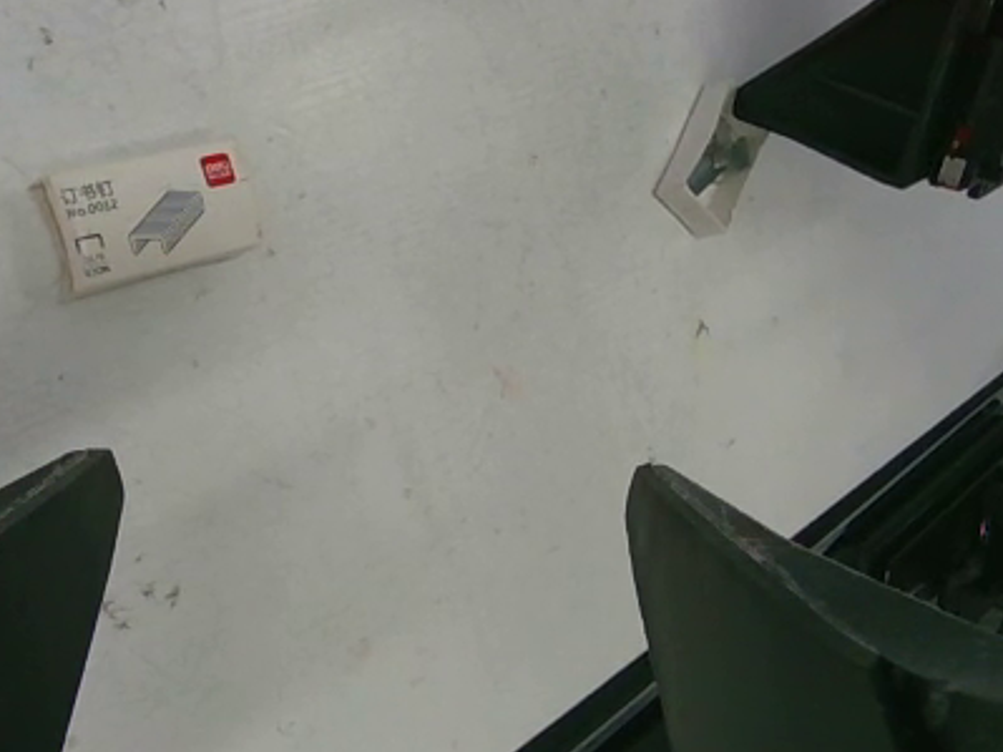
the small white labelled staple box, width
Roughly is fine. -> 31 millimeters.
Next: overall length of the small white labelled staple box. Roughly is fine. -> 52 millimeters.
